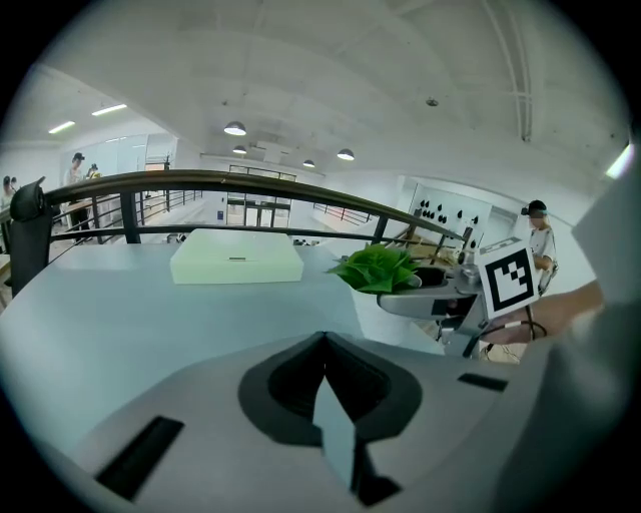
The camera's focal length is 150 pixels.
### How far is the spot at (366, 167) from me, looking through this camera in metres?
4.62

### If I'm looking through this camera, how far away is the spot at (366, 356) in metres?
0.07

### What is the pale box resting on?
A light-coloured table

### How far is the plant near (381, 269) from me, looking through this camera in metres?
0.19

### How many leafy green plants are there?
One

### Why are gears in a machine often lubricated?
Lubrication reduces friction and wear between the moving teeth.

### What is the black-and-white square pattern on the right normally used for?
Helping cameras track position

